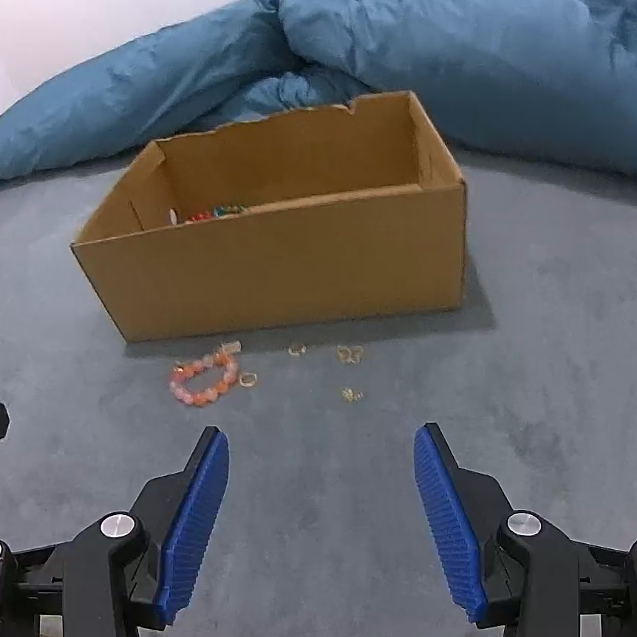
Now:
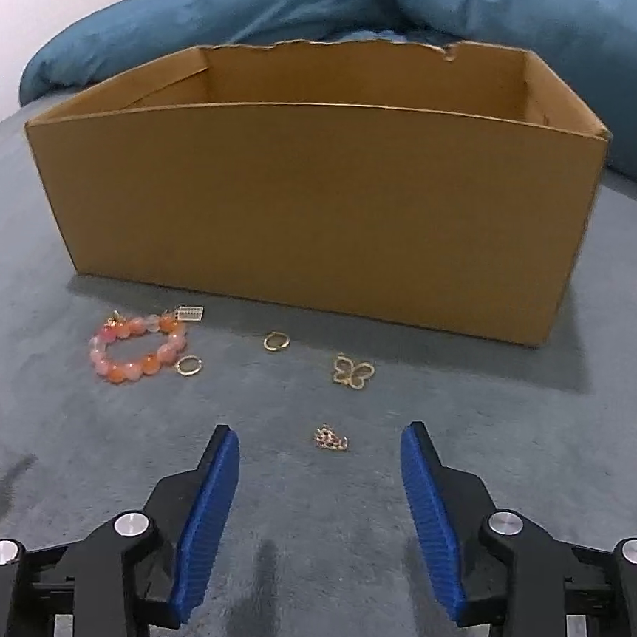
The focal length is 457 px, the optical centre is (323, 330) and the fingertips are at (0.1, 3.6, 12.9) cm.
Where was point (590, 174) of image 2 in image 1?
[459, 209]
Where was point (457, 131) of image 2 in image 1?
[374, 205]
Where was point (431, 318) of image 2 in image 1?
[388, 309]
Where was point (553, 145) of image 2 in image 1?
[431, 198]
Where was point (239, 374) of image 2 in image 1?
[284, 374]
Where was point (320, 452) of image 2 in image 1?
[347, 404]
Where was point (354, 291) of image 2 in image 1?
[336, 305]
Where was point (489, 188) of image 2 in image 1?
[400, 230]
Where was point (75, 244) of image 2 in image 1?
[124, 325]
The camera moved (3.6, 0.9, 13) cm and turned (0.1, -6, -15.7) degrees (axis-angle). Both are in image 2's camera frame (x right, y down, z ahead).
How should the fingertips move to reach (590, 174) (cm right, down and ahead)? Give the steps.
Same point in image 1: (459, 209)
Lens distortion: too large to triangulate
Depth by eye ~ 14.4 cm
Right of the camera ~ 10.1 cm
Down from the camera ~ -5.9 cm
Offset = (right, down, depth) - fingertips = (10.1, -5.9, 14.4) - (0.1, 3.6, 12.9) = (10.0, -9.5, 1.5) cm
Between the fingers? no
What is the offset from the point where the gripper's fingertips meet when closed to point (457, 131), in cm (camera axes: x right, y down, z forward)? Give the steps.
Same point in image 1: (374, 205)
Lens distortion: too large to triangulate
Depth by eye ~ 15.0 cm
Right of the camera ~ 4.8 cm
Down from the camera ~ -7.2 cm
Offset = (right, down, depth) - fingertips = (4.8, -7.2, 15.0) - (0.1, 3.6, 12.9) = (4.7, -10.8, 2.1) cm
Between the fingers? no
